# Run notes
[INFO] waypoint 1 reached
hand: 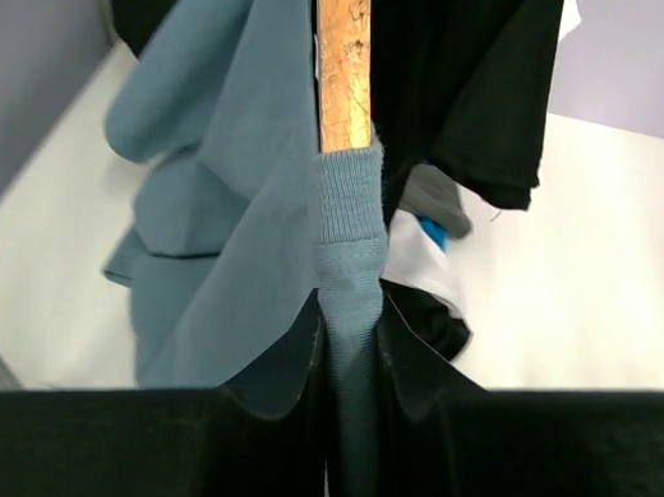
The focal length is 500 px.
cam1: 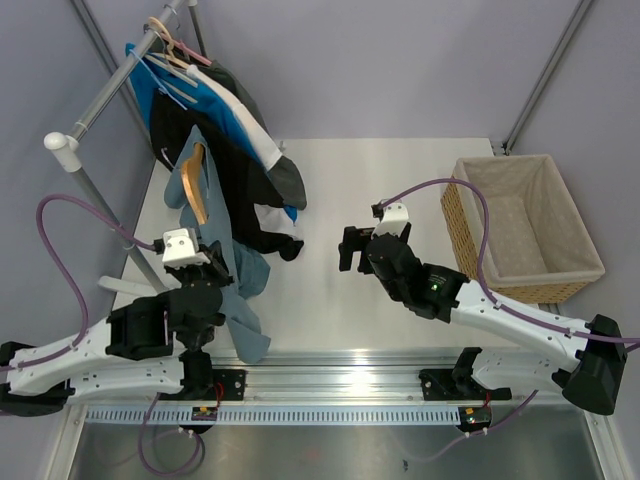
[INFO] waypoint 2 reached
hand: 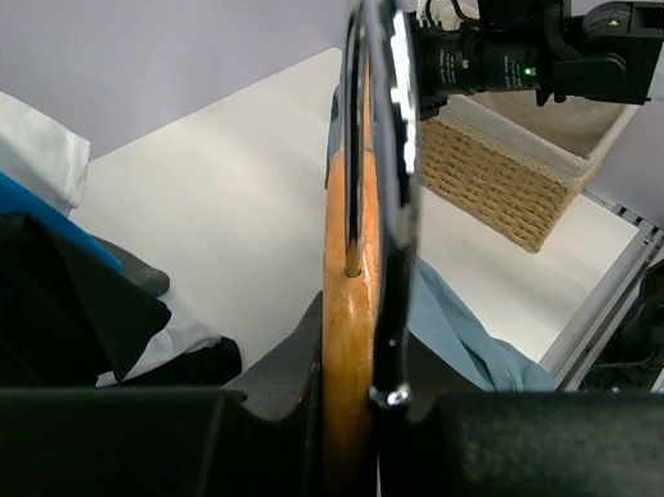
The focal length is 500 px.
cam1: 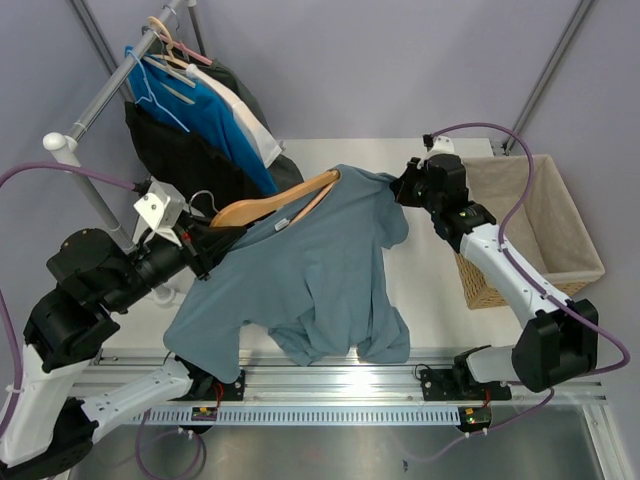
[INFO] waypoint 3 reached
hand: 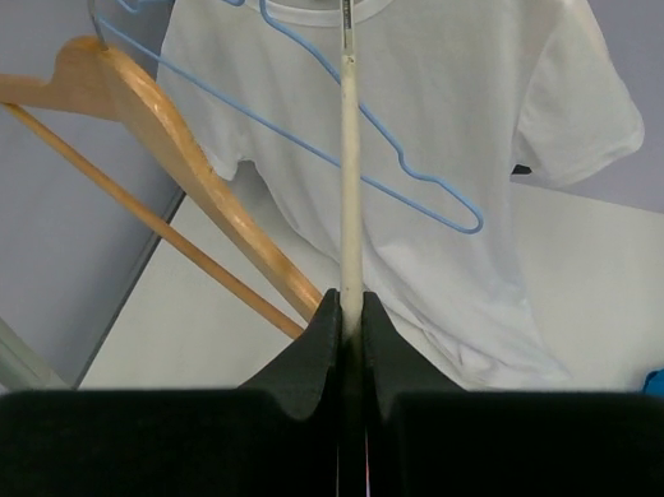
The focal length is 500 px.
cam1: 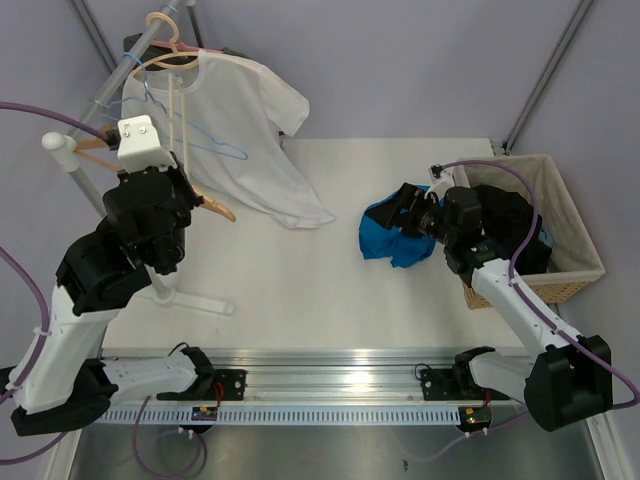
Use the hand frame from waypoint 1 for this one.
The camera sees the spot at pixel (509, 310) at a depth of 53.0 cm.
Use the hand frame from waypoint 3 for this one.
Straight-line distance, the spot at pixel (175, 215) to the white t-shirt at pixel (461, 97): 47.8 cm.
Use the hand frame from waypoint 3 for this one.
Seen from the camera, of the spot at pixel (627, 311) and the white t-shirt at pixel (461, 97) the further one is the spot at pixel (627, 311).
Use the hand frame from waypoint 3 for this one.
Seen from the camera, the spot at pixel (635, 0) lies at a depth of 53.9 cm.
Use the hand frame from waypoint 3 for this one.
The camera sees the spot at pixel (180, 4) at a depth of 49.7 cm.
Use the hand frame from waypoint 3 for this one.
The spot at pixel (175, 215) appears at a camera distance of 75.9 cm.
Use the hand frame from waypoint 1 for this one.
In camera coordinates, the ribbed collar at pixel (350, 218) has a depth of 10.3 cm.
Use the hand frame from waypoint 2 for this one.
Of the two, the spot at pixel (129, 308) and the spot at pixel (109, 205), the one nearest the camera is the spot at pixel (129, 308).
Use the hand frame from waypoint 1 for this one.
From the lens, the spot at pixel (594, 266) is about 58.1 cm away.
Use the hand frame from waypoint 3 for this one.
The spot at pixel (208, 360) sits 62.7 cm from the camera.
